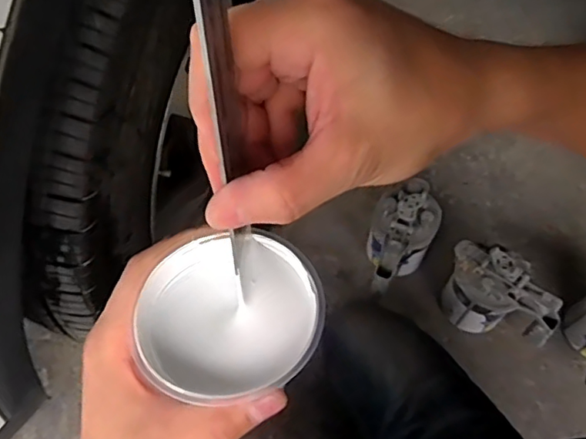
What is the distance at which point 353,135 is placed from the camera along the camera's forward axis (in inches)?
7.87

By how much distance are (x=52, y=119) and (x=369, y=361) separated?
20.86 inches

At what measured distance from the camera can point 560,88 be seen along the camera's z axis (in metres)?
0.228

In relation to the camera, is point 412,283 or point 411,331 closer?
point 411,331

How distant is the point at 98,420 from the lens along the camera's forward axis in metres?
0.258

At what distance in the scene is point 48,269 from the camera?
519 mm

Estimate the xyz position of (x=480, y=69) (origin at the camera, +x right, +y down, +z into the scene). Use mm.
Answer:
(72, -58, 216)

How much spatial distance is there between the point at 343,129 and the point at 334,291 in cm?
85.9

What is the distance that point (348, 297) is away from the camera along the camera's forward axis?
40.86 inches

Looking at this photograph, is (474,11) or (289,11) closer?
(289,11)

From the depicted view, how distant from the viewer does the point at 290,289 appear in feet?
0.860

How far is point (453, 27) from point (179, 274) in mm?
1166

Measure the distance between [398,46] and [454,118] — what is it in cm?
3.5

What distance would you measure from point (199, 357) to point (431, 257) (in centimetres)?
88.3

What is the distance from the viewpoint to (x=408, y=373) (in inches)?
28.68

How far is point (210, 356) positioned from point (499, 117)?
160 millimetres

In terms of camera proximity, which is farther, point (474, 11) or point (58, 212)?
point (474, 11)

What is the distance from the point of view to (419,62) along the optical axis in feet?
0.661

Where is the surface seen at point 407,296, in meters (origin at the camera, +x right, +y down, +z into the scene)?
(0.205, 0.137, 0.993)

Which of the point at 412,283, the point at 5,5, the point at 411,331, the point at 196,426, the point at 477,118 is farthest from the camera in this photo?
the point at 412,283

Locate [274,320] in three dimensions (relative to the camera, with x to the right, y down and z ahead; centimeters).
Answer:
(-0.9, 4.7, 25.8)

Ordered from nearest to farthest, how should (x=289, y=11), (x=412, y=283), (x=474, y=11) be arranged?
(x=289, y=11)
(x=412, y=283)
(x=474, y=11)

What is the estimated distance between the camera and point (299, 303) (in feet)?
0.850
